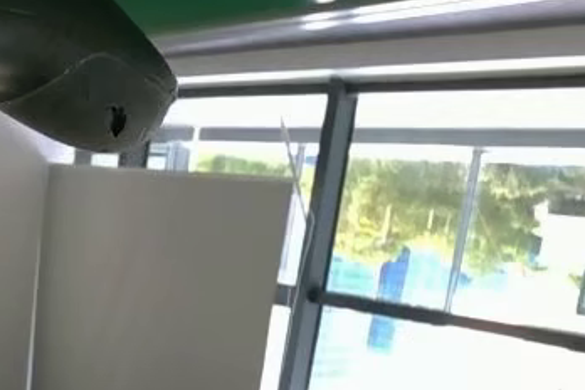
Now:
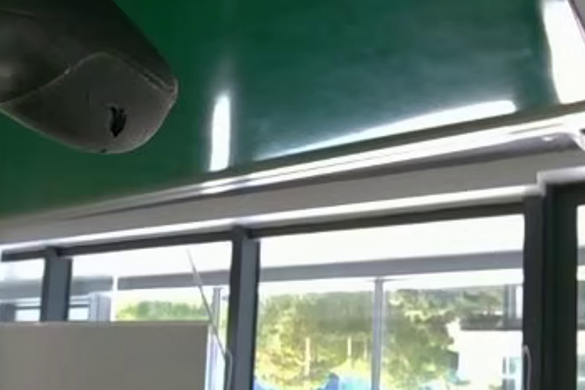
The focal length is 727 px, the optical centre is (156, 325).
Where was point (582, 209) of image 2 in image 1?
out of view
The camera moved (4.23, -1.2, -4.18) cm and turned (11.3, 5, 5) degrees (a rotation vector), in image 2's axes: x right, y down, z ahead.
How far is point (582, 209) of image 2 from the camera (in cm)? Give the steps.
In image 1: out of view, so can't triangulate
Depth ≈ 271.0 cm
